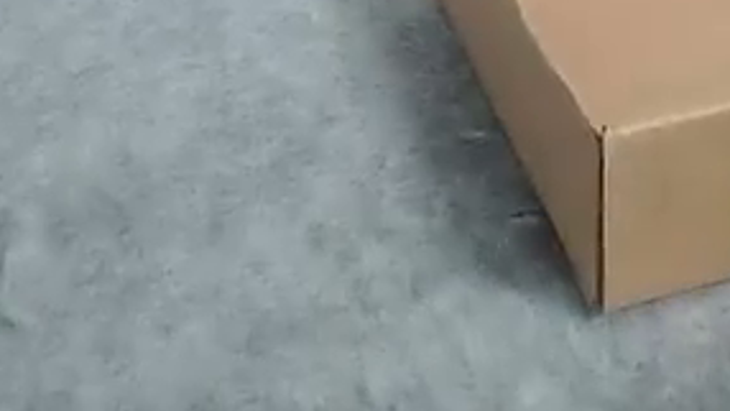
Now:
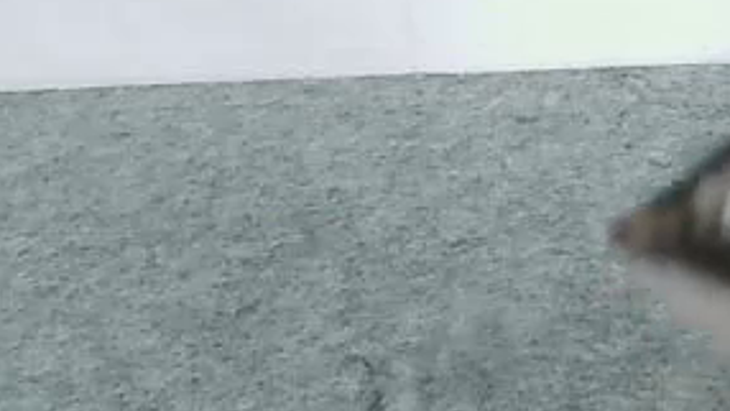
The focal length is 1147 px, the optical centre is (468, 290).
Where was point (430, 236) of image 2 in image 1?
[52, 69]
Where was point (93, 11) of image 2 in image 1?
out of view
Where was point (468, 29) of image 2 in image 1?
out of view
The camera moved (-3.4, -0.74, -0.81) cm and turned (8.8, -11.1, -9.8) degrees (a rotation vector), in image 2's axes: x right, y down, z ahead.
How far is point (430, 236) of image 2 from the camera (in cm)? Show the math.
Same point in image 1: (52, 69)
Lens distortion: small
Corrected for the turn = (52, 69) rotated by (-8.8, 11.1, 9.8) degrees = (320, 209)
Disparity in x = 320 − 430 = -110 px
Pixels from centre = 320 − 468 = -148 px
Depth = (focal length × move right − pixels from centre × move ahead) ÷ disparity = (1147 × (-3.4) − (-148) × (-0.81)) ÷ (-110) = (-3899.8 − 119.88) ÷ (-110) = -4019.68 ÷ (-110) = 36.5 cm
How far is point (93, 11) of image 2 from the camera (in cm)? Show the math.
Same point in image 1: out of view, so can't triangulate
Depth by eye ≈ 47.6 cm
